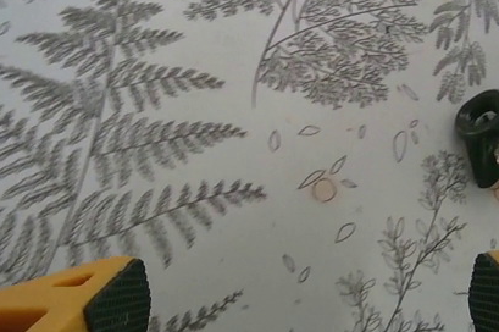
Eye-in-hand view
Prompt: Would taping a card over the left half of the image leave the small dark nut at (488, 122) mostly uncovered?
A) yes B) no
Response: A

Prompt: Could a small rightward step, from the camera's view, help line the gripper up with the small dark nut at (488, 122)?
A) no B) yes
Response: B

